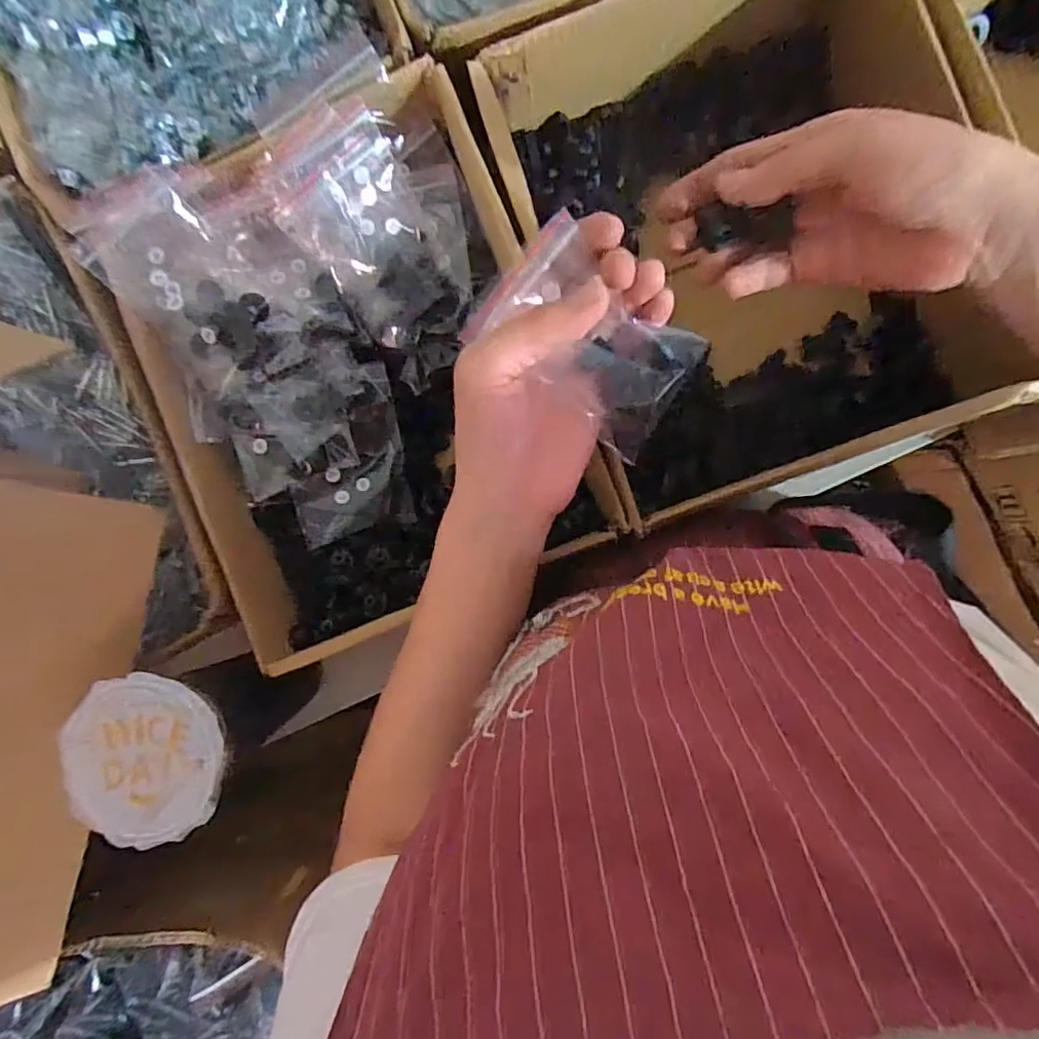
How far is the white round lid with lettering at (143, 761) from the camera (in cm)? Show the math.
Edge pixels: (143, 671), (143, 851)
Physical size ≈ 9.7 cm
Size in pixels = 851 - 671 = 180 px
Focal length ≈ 590 px
Depth = focal length · physical size / size in pixels = 590 · 9.7 / 180 = 31.8 cm
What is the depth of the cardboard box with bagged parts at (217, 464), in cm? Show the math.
Edge pixels: (367, 87), (556, 557)
Physical size ≈ 34.1 cm
Size in pixels = √((556 - 367)² + (557 - 87)²) = 507 px
Depth = focal length · physical size / size in pixels = 590 · 34.1 / 507 = 39.7 cm
